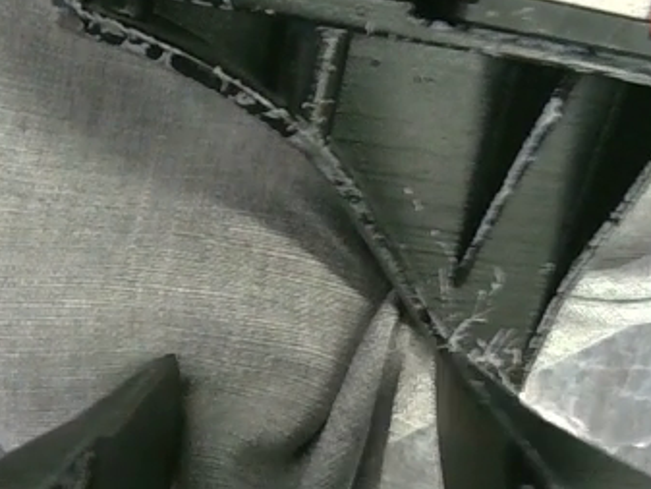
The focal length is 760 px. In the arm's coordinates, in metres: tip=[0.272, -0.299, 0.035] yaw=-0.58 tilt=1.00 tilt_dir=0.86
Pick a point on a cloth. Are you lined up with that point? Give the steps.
Cloth: at (66, 217)
Spot straight below the gripper: (288, 372)
Offset right in the image: about -0.050 m
Offset up in the image: about 0.034 m
Image right, in the arm's axes = (cos(yaw), sin(yaw)) = (cos(-0.58), sin(-0.58)) = (0.836, -0.548)
Image up, in the arm's axes = (-sin(yaw), cos(yaw)) = (0.548, 0.836)
Move = offset right * image right + offset up * image up = -0.050 * (0.836, -0.548) + 0.034 * (0.548, 0.836) = (-0.023, 0.056) m
Target = tip + move = (0.272, -0.299) + (-0.023, 0.056) = (0.249, -0.243) m
Length of the move = sqrt((-0.023)^2 + 0.056^2) = 0.061 m
Lined up (within 0.02 m)? 0.061 >= 0.02, so no
